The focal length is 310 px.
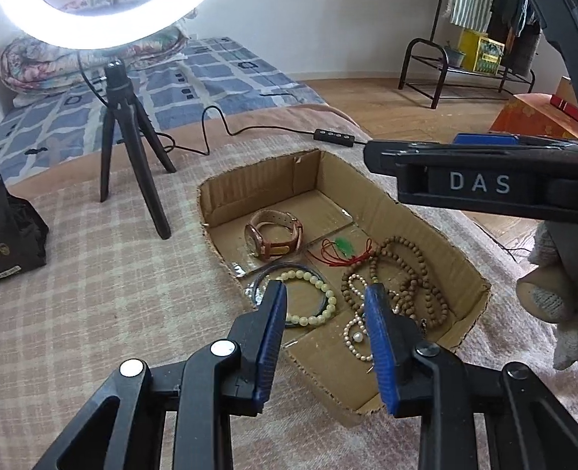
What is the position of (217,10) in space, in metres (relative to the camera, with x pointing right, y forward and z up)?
(-0.395, 1.208, 1.102)

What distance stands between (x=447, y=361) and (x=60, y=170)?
0.577 metres

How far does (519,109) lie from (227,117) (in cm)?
143.1

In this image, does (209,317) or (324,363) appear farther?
(209,317)

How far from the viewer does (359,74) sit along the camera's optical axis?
1.811m

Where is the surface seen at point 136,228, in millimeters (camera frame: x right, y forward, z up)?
(-186, 341, 5)

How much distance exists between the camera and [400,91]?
1715mm

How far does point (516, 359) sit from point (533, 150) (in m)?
0.262

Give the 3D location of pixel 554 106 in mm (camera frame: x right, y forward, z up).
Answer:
(1465, 1109, 698)

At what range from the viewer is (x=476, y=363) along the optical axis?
0.768 ft

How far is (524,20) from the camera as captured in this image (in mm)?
1176

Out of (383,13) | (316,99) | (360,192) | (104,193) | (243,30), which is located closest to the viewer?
(360,192)

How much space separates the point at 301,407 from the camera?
0.705 ft

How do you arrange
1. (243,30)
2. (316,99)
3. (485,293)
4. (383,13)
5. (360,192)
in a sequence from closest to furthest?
(485,293) < (360,192) < (316,99) < (243,30) < (383,13)

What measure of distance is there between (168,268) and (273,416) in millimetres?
180

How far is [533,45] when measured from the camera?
1398 millimetres

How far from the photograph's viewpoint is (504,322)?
26.0cm

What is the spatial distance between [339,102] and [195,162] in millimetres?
1240

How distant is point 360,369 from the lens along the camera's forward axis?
231 millimetres

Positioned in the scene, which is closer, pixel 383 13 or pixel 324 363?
pixel 324 363

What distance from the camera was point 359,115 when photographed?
1.368 meters

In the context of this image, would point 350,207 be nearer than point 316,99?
Yes

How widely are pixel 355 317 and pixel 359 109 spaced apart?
1.400 m
